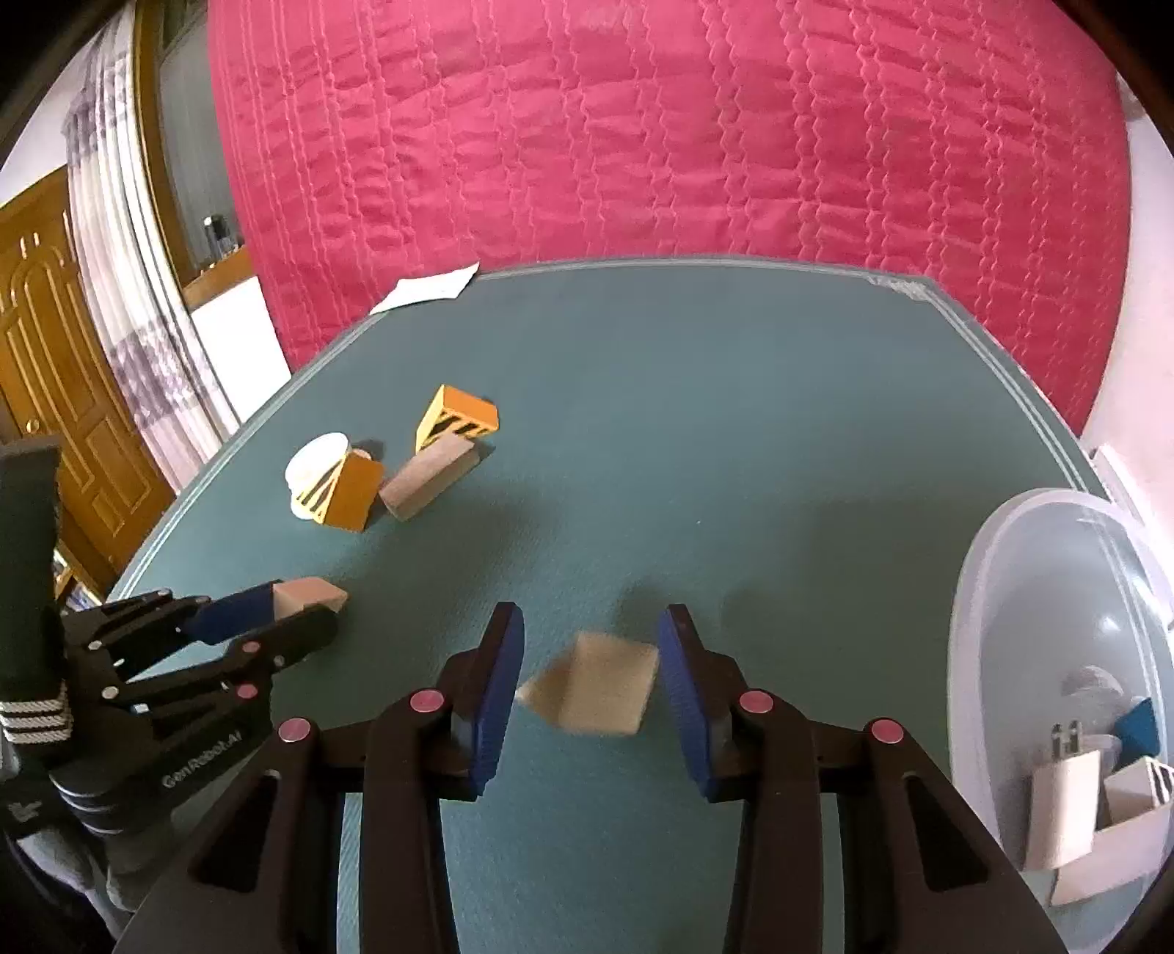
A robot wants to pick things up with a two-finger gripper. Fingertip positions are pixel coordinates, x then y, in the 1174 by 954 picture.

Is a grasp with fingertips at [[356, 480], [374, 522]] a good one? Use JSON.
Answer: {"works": true}

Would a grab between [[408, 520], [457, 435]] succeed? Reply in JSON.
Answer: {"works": false, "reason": "blocked"}

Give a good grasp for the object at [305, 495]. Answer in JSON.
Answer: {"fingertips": [[409, 451], [466, 500]]}

